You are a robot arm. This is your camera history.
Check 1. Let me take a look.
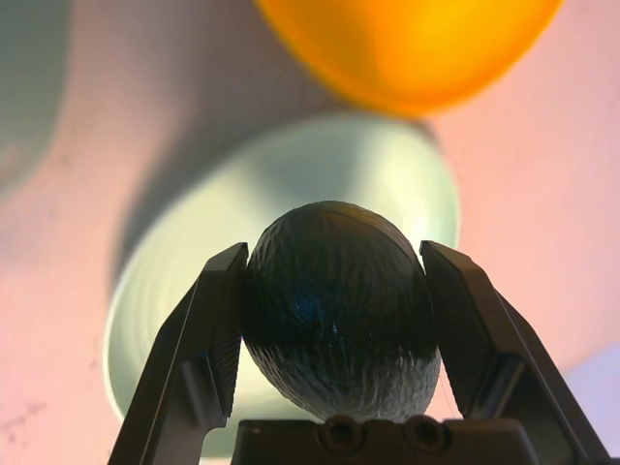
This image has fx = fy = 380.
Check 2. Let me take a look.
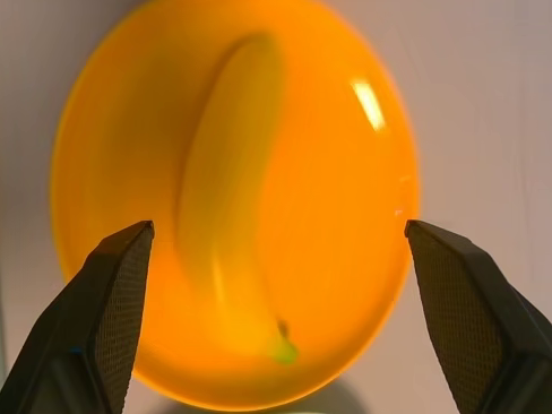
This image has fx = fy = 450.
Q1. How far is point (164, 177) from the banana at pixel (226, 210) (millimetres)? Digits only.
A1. 34

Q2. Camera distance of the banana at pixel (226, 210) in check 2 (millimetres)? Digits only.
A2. 212

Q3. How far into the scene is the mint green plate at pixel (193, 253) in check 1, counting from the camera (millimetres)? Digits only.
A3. 170

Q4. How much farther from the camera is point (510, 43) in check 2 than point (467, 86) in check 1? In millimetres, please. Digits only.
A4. 165

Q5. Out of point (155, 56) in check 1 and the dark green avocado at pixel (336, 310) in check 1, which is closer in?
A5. dark green avocado at pixel (336, 310) in check 1

